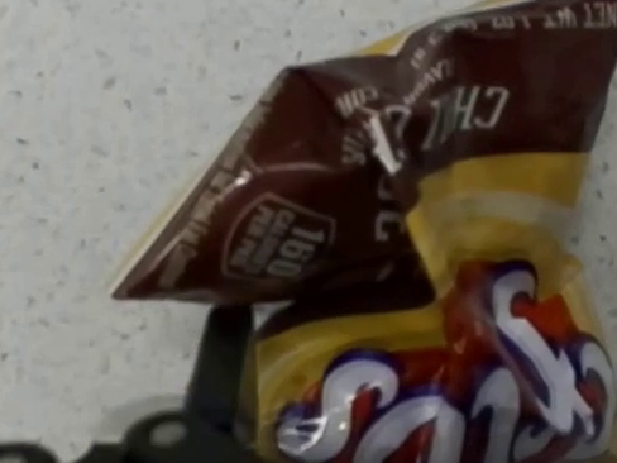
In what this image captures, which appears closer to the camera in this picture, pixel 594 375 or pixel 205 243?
pixel 205 243

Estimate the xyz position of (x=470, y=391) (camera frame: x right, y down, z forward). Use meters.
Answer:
(0.027, 0.027, 0.154)

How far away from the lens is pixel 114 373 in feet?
0.747

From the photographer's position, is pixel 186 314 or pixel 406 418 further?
pixel 186 314

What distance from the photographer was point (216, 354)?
14.3 cm

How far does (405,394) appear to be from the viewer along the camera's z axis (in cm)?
17.4

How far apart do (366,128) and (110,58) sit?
0.300ft

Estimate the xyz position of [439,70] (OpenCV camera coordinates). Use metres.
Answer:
(0.023, -0.028, 0.161)

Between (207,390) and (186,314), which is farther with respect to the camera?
(186,314)

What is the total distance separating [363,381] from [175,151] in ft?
0.265

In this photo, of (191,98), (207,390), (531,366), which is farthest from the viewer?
(191,98)

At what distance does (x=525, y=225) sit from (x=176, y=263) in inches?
2.69

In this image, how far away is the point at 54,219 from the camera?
0.743 ft

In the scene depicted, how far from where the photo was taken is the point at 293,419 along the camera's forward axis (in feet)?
0.570

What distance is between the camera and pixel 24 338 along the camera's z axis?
22.9 cm

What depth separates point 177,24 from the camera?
0.221m

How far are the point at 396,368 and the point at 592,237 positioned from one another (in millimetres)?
70

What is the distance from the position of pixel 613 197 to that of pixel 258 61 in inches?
3.55

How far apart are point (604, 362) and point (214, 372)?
91 millimetres

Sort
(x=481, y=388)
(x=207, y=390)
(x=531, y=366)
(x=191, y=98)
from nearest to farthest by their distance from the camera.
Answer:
1. (x=207, y=390)
2. (x=481, y=388)
3. (x=531, y=366)
4. (x=191, y=98)

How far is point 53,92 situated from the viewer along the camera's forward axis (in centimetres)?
22.5

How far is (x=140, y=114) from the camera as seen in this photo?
0.223 m

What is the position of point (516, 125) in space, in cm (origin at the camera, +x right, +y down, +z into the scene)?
(3.9, -2.0, 17.3)
